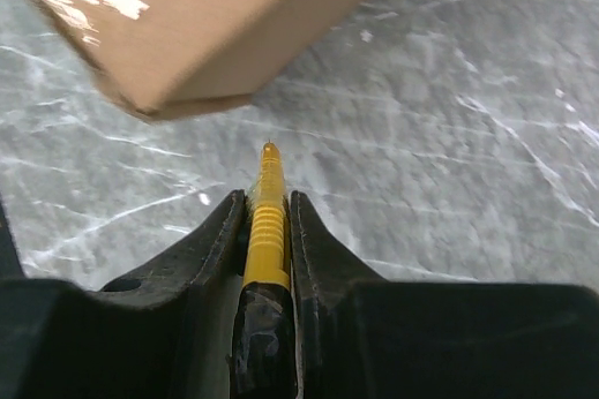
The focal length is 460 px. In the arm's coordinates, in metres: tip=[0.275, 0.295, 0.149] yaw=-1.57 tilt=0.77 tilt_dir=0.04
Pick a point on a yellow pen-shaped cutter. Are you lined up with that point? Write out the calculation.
Yellow pen-shaped cutter: at (270, 217)
Where the gripper would land if lowered straight down: (267, 202)
Offset right in the picture ≈ 0.004 m
Offset up in the picture ≈ 0.003 m
Picture right, in the arm's axes = (cos(yaw), sin(yaw)) = (cos(-1.57), sin(-1.57)) = (0.001, -1.000)
Picture up, in the arm's axes = (-sin(yaw), cos(yaw)) = (1.000, 0.001)
Move = offset right * picture right + offset up * picture up = 0.004 * (0.001, -1.000) + 0.003 * (1.000, 0.001) = (0.003, -0.004) m
Goal = tip + move = (0.275, 0.295) + (0.003, -0.004) = (0.278, 0.291) m
Distance to move = sqrt(0.003^2 + (-0.004)^2) = 0.005 m
Lined up (within 0.02 m)? 0.005 < 0.02, so yes
